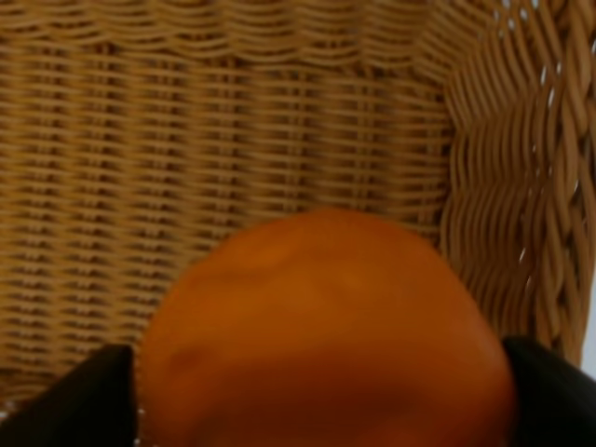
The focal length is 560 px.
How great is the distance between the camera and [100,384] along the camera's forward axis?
10.1 cm

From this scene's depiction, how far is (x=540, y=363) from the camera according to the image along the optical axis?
0.10 m

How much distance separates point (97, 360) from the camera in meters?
0.11

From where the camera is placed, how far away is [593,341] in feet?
0.71

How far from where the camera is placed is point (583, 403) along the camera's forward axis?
0.290ft

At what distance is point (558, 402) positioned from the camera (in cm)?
9.3

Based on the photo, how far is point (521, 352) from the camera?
107 mm

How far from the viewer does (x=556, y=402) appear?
3.70 inches

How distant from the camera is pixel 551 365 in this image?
10.0 centimetres
